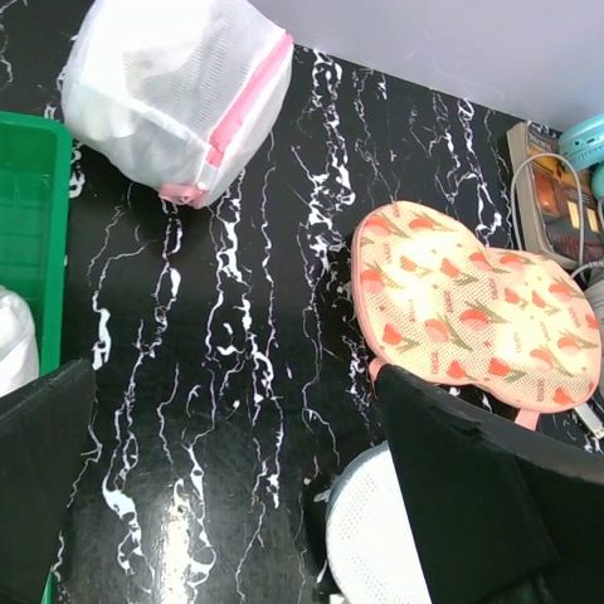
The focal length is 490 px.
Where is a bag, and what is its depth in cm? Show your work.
Pixel: (175, 87)
Edges: (81, 25), (266, 136)
Apparent span = sqrt((266 - 81)**2 + (136 - 25)**2) = 216 px
Physical span ~ 15.8 cm
Depth = focal length * physical span / apparent span = 490 * 15.8 / 216 = 35.8 cm
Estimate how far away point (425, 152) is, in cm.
60.8
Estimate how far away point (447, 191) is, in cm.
59.9
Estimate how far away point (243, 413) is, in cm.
42.4
